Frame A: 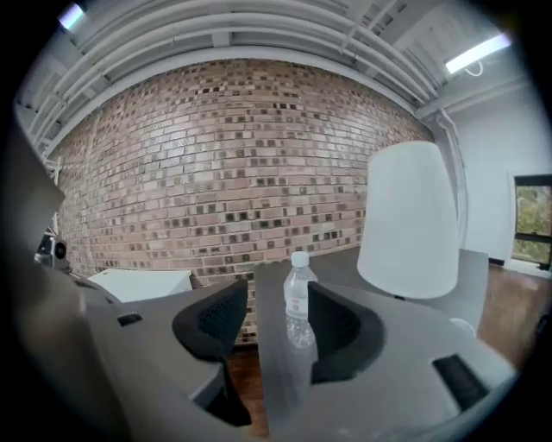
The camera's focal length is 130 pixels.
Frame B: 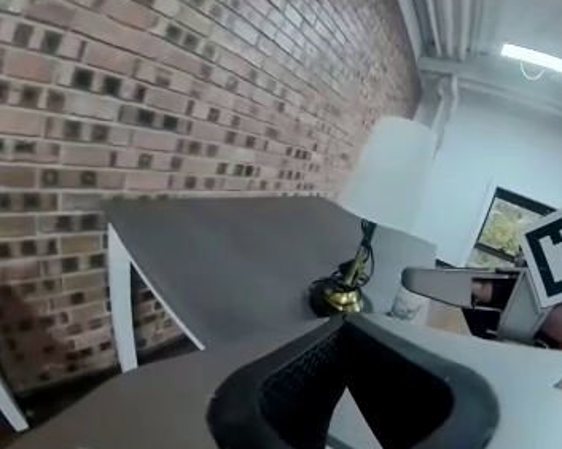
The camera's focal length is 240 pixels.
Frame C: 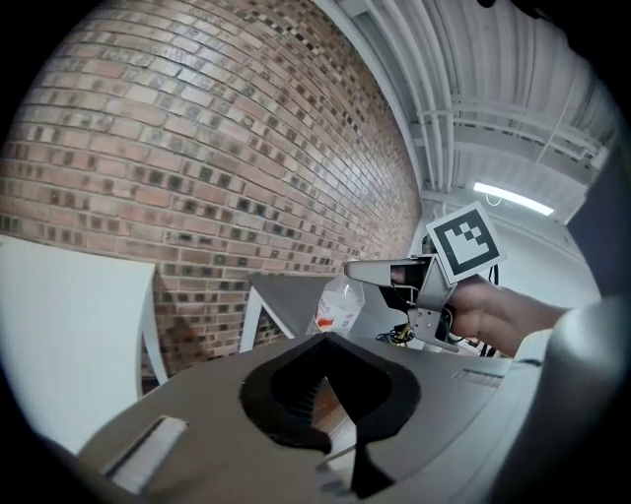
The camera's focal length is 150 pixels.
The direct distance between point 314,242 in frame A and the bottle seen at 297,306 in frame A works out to 61.4 cm.
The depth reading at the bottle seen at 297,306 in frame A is 20.9 cm.
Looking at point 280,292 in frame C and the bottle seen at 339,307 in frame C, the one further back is point 280,292 in frame C.
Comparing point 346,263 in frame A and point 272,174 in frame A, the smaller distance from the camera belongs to point 346,263 in frame A.
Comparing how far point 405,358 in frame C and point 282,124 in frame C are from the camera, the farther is point 282,124 in frame C.
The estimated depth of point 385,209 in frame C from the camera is 143.2 cm.
